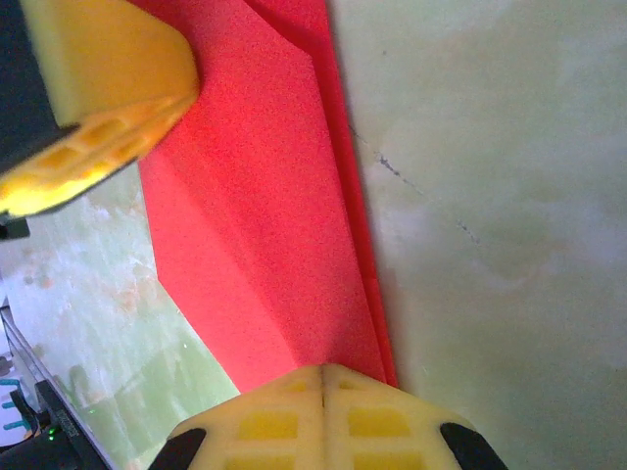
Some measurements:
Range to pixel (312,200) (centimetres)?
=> 8.4 cm
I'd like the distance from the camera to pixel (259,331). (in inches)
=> 4.3 in
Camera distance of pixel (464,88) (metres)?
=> 0.059 m
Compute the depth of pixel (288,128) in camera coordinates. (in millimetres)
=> 84 mm
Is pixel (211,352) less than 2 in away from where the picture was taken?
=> no
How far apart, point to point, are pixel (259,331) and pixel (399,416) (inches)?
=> 2.0 in
